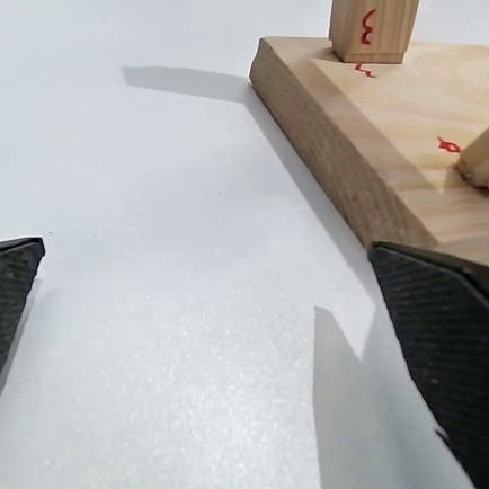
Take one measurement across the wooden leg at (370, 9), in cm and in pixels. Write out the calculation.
Actual size ≈ 4.2 cm
Edges: (333, 5), (415, 14)
Size in the image = sqrt((415 - 333)^2 + (14 - 5)^2) = 82 px
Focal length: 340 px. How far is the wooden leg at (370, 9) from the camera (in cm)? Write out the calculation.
Depth = focal length * actual size / size in the image = 340 * 4.2 / 82 = 17.4 cm
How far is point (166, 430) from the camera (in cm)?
8.6
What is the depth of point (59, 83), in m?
0.18
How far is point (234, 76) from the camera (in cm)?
21.3
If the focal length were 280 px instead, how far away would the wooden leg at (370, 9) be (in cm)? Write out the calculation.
Depth = focal length * actual size / size in the image = 280 * 4.2 / 82 = 14.3 cm
